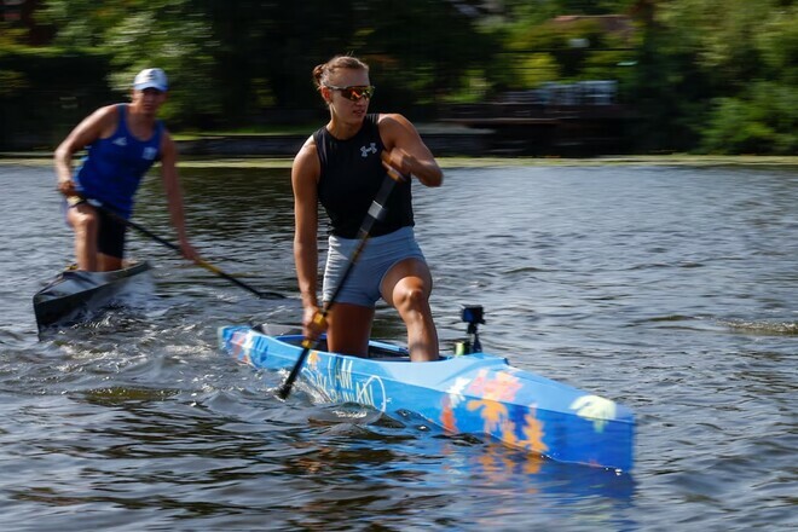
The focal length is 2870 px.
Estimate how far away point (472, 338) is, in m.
15.289
